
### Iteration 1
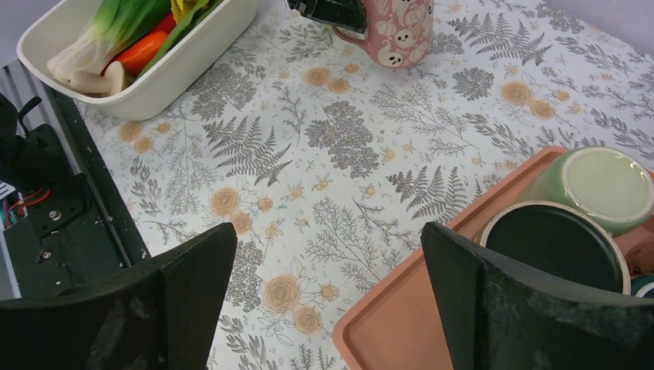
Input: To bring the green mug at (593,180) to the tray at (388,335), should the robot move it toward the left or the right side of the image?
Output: left
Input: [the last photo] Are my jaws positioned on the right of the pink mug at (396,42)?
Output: no
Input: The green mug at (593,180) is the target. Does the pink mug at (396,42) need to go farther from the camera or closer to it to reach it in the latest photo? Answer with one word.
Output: closer

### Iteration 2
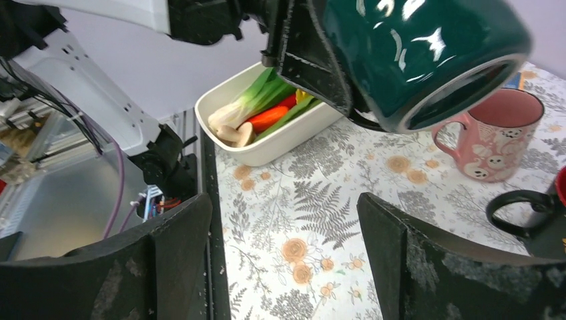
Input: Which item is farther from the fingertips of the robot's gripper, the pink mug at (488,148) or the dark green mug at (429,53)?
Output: the pink mug
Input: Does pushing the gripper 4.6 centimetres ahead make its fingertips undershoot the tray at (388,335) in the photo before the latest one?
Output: no
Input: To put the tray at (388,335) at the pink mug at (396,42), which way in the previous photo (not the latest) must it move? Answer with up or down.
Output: up

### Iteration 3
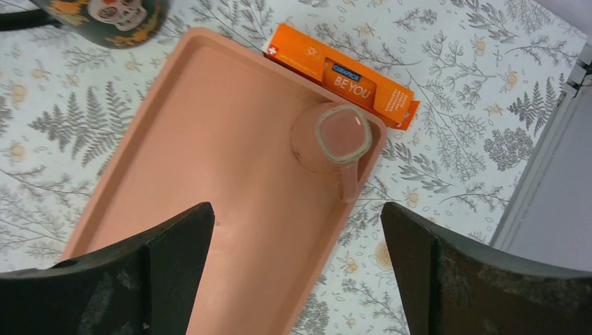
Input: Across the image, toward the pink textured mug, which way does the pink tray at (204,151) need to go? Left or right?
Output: right
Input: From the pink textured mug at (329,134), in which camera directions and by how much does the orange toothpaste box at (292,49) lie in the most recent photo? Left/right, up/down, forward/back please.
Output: left 3.0 centimetres, up 9.3 centimetres, forward 6.5 centimetres
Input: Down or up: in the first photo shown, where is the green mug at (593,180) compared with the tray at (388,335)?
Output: up
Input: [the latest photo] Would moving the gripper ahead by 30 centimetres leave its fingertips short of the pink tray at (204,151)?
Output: no
